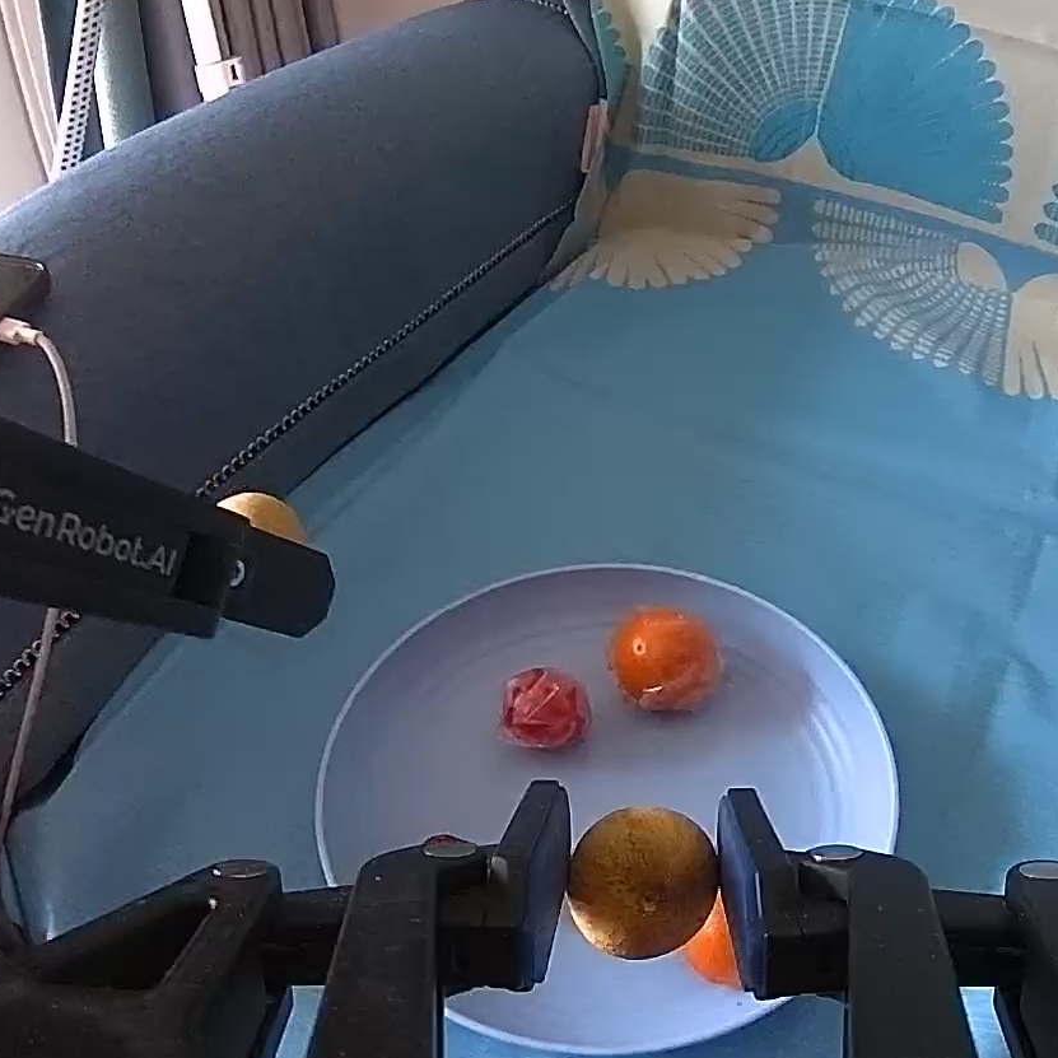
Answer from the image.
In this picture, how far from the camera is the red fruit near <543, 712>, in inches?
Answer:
Somewhere near 13 inches.
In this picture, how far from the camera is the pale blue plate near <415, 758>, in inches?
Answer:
Somewhere near 13 inches.
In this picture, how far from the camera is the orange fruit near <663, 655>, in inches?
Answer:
Somewhere near 14 inches.
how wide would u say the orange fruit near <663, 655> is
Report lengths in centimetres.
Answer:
roughly 4 centimetres
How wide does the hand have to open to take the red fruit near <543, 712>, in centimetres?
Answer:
About 3 centimetres across.
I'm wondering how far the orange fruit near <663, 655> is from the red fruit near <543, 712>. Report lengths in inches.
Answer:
About 2 inches.
